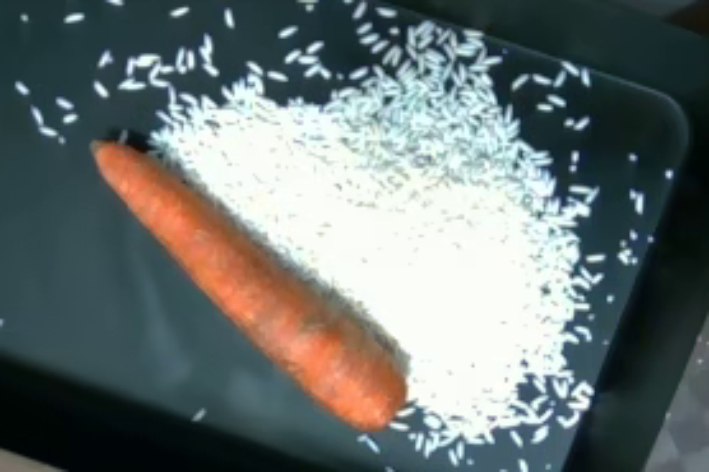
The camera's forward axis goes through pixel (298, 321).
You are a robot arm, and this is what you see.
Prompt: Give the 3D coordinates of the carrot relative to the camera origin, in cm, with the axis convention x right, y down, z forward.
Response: (-0.3, 0.0, 26.7)

